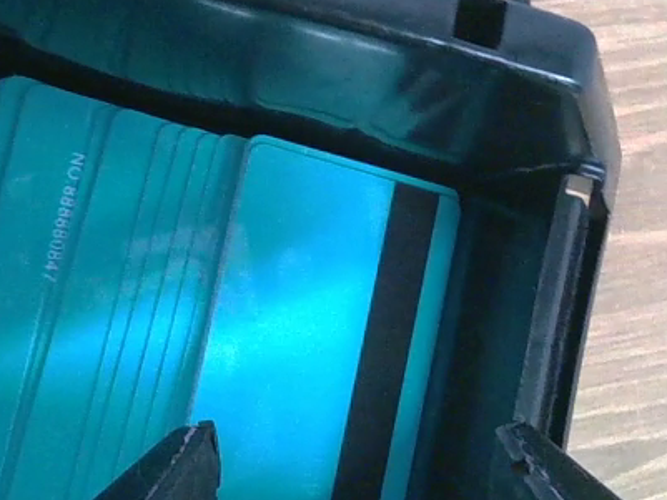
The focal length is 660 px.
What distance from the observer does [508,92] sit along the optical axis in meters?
0.091

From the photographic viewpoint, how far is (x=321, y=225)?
144mm

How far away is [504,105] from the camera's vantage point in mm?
97

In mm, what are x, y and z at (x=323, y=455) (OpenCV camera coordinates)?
(-2, 45, 143)

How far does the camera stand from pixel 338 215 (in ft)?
0.475

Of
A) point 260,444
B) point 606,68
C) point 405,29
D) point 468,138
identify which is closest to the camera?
point 405,29

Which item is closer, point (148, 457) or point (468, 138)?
point (148, 457)

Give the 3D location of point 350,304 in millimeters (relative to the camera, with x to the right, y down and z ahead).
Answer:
(4, 12, 145)

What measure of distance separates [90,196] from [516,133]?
0.085 m

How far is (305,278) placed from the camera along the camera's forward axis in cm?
14.2

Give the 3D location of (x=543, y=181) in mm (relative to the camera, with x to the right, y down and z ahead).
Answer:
(41, -13, 127)

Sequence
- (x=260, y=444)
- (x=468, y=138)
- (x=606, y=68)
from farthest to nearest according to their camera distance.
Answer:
(x=606, y=68), (x=260, y=444), (x=468, y=138)

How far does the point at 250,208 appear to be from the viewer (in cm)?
14.0

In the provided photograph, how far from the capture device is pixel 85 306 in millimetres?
133

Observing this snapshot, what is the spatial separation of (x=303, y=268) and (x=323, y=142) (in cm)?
2.8

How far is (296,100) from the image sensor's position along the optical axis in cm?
11.7

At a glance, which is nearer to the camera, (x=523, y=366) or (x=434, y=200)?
(x=523, y=366)

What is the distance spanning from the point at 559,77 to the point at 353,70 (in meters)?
0.029

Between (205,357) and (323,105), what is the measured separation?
0.190 ft

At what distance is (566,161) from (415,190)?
4.0cm

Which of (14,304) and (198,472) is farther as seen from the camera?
(14,304)

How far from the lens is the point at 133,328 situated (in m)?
0.134

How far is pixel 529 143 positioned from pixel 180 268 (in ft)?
0.242
